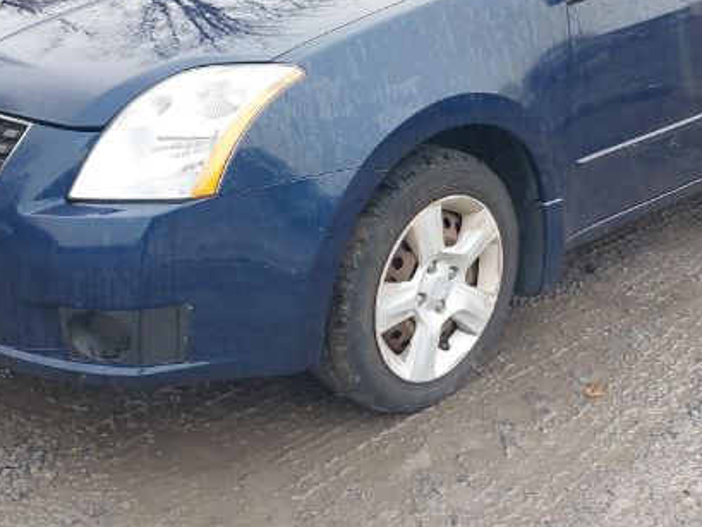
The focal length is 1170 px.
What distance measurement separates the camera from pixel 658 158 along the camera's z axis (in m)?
3.72

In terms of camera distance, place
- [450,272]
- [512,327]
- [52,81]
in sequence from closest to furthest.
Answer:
1. [52,81]
2. [450,272]
3. [512,327]

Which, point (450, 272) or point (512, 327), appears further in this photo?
point (512, 327)

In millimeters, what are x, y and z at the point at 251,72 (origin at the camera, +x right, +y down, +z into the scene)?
(-233, -446, 2705)

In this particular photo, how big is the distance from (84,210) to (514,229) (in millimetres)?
1287

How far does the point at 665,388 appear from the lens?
341cm

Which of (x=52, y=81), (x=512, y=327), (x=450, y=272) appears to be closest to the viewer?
(x=52, y=81)

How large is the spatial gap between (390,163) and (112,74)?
2.31 feet

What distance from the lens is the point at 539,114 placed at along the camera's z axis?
3.22 m

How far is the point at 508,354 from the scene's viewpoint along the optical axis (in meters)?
3.60

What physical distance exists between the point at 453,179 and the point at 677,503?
0.96 meters

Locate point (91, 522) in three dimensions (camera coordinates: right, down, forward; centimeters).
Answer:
(-59, 59, 272)

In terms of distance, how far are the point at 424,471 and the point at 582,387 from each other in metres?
0.67

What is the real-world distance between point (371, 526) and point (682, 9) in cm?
195

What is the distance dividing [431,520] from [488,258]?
810 mm

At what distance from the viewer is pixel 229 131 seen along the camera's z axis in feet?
8.63

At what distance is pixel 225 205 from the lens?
2.61 metres

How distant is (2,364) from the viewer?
278cm

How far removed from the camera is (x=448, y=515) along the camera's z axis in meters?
2.80

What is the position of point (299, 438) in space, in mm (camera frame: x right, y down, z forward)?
(-135, 454, 3094)

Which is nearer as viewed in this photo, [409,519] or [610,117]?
[409,519]

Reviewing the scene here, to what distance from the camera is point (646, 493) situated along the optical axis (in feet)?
9.57

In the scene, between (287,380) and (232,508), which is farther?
(287,380)
